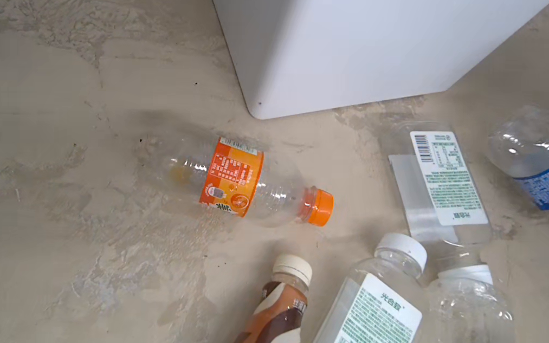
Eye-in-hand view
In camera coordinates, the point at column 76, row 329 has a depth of 26.1 centimeters.
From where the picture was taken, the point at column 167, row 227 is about 31.4 centimeters away.
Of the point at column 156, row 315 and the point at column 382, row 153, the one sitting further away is the point at column 382, row 153.
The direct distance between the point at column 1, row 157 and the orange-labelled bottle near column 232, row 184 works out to 20.8 centimeters.
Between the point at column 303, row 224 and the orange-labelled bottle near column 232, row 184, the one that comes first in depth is the orange-labelled bottle near column 232, row 184.
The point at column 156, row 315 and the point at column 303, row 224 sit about 15.5 centimeters from each other.
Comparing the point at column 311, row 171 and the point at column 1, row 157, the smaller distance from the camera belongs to the point at column 1, row 157.
